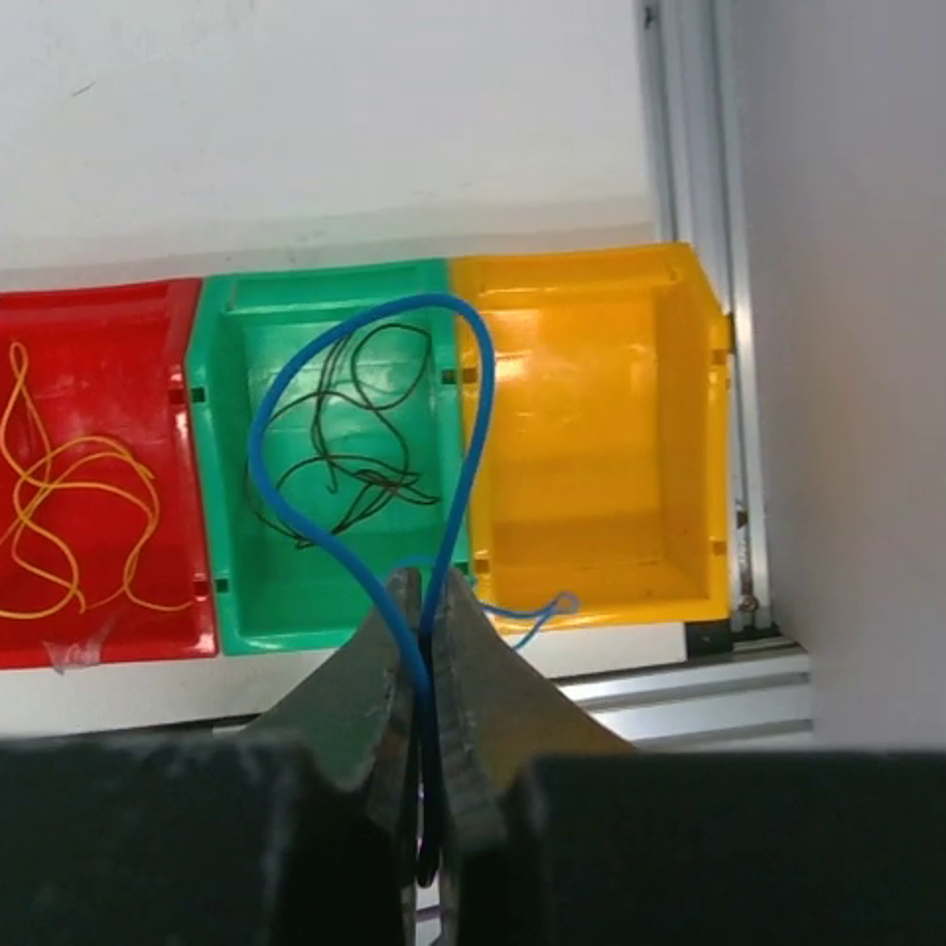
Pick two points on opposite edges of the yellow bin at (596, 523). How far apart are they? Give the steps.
True size ≈ 17.9 cm
Opposite edges: (587, 253), (611, 623)
Apparent size = √((611 - 587)² + (623 - 253)²) = 371 px
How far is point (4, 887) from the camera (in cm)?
3.0
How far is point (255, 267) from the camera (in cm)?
44.8
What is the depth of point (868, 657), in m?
0.420
